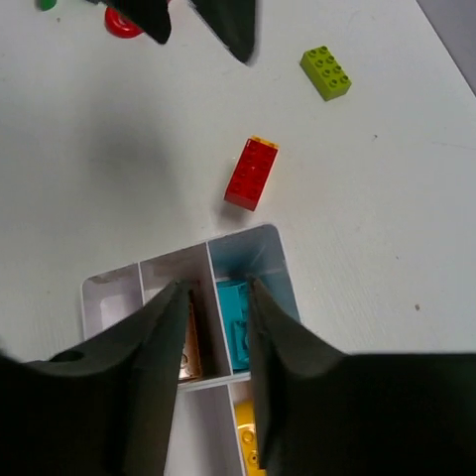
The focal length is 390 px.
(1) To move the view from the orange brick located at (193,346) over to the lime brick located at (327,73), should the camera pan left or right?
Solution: right
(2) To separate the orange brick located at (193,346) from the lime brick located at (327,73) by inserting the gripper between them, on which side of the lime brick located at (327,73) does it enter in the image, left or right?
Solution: left
